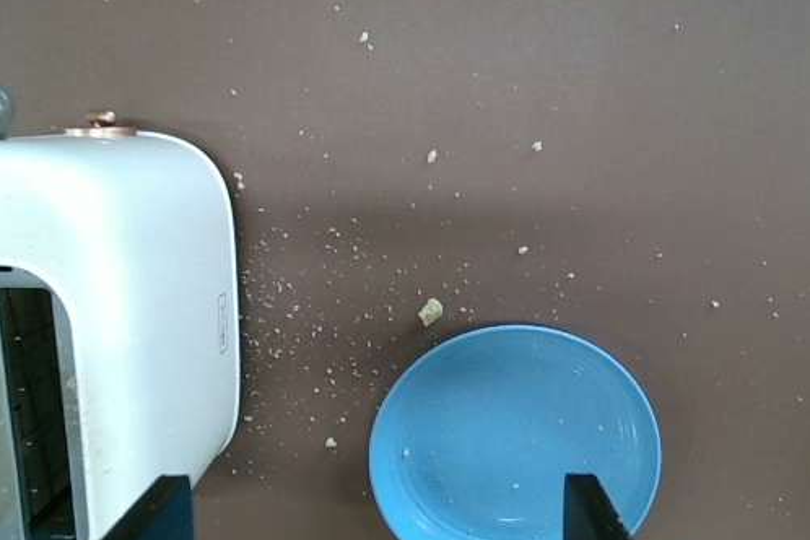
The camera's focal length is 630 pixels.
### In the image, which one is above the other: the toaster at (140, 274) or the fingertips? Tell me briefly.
In the image, the toaster at (140, 274) is above the fingertips.

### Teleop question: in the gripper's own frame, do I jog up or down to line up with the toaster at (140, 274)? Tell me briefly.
The gripper should go up.

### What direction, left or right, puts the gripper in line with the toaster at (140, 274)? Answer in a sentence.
With the gripper as reference, the toaster at (140, 274) sits to the left.

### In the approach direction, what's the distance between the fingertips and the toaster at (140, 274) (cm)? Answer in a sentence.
The approach-axis offset between the TCP and the toaster at (140, 274) is 12.9cm.

